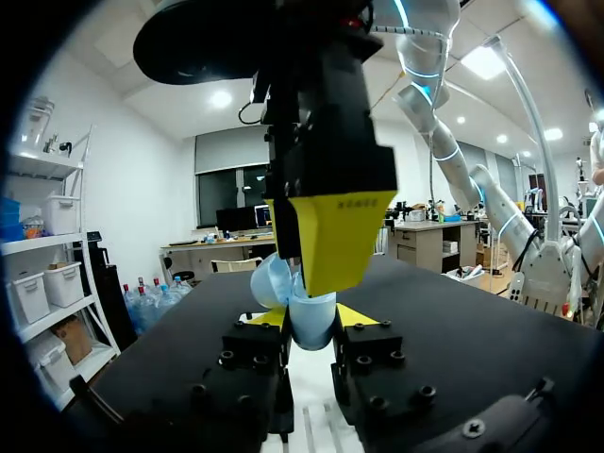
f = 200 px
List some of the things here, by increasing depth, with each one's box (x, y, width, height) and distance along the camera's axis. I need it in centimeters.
- plastic water bottle: [159, 285, 18, 33], 123.6 cm
- white storage bin: [445, 270, 40, 18], 131.2 cm
- wooden chair: [211, 257, 51, 16], 142.2 cm
- wooden desk: [388, 221, 90, 52], 166.0 cm
- wooden desk: [161, 234, 114, 18], 220.1 cm
- black computer monitor: [216, 207, 41, 24], 264.0 cm

